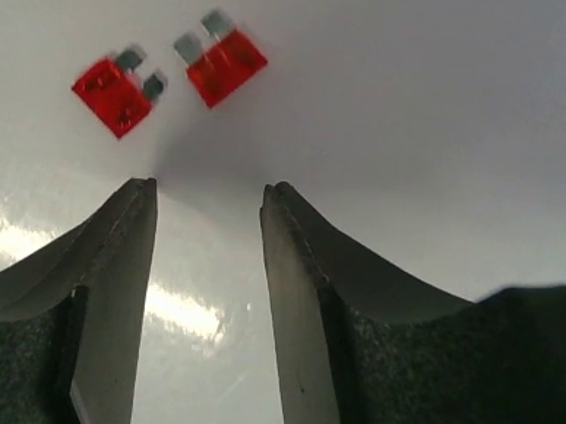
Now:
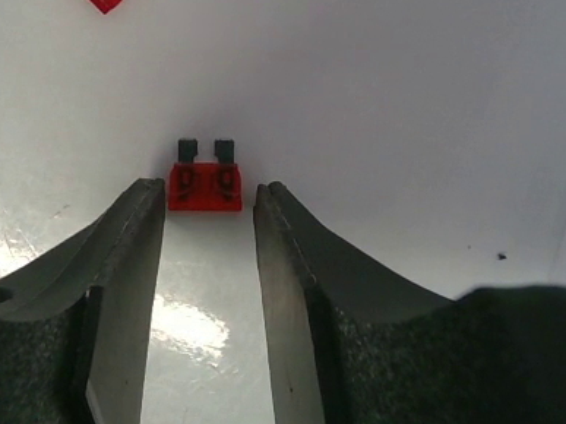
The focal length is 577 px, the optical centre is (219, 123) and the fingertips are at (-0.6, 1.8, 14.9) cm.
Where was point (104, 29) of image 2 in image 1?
[118, 150]
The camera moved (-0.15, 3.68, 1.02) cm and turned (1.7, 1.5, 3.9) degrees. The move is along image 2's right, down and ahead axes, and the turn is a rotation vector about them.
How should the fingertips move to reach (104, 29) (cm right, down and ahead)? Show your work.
Same point in image 1: (118, 150)
Lens distortion: small
Without the rotation = (118, 150) rotated by (-1.7, -1.5, -3.9) degrees = (105, 175)
Disparity in y = 175 − 29 = 146 px
Pixels from centre = 175 − 123 = 52 px
Depth = (focal length × move down − pixels from centre × move ahead) / disparity = (577 × 3.68 − 52 × 1.02) / 146 = (2123.36 − 53.04) / 146 = 2070.32 / 146 = 14.2 cm
Right of the camera = (x − centre x) × depth / focal length = (104 − 219) × 14.2 / 577 = -2.8 cm
Down from the camera = (y − centre y) × depth / focal length = (29 − 123) × 14.2 / 577 = -2.3 cm
Offset = (right, down, depth) − fingertips = (-2.8, -2.3, 14.2) − (-0.6, 1.8, 14.9) = (-2.2, -4.1, -0.7) cm
Would closing now pinch that exact spot? no
